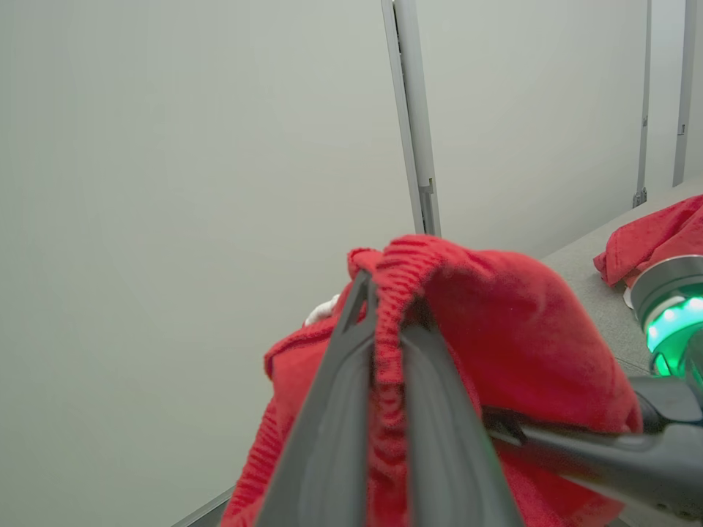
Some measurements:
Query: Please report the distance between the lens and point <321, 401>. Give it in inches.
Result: approximately 2.6 in
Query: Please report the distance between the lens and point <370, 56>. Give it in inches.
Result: approximately 24.6 in
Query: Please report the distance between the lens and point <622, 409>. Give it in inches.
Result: approximately 3.5 in
